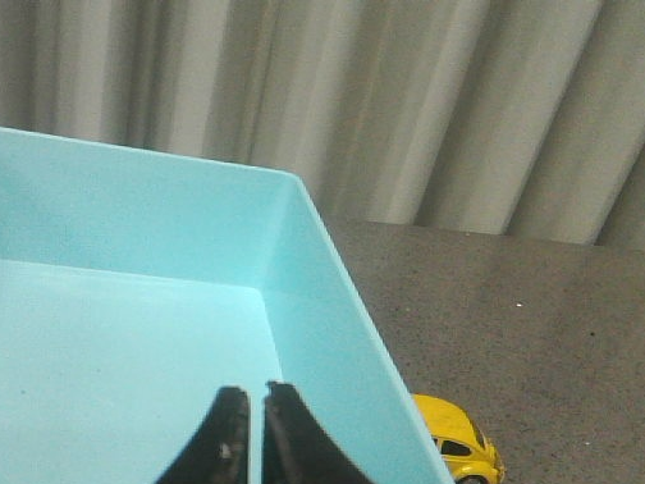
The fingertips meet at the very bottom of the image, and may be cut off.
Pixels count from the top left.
The yellow beetle at (472, 457): nearer than 0.2 m to the end effector's fingertips? Write 1 for yes and 0 for no.
0
